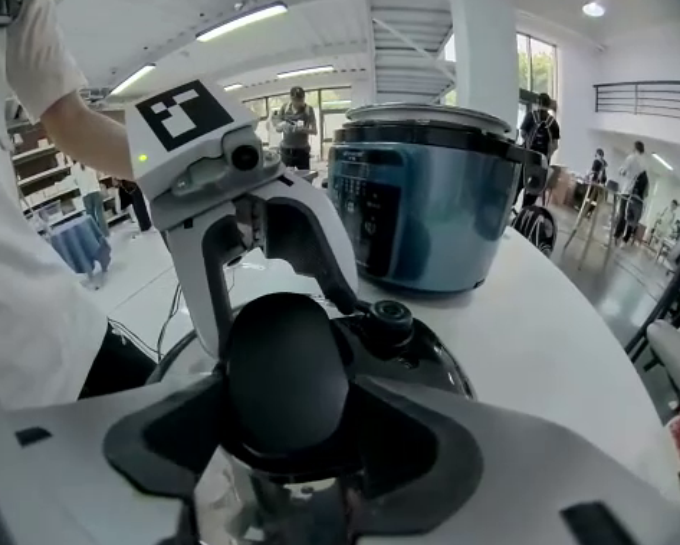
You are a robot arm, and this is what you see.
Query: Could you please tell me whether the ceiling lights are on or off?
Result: The ceiling lights are on.
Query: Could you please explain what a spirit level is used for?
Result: A spirit level is used to check whether a surface is perfectly horizontal or vertical.
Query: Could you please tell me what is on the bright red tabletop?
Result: The tabletop is actually white, not red.
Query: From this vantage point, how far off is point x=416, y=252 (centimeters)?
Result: About 23.1 centimetres.
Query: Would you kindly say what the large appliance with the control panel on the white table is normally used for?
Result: It is normally used for cooking food.
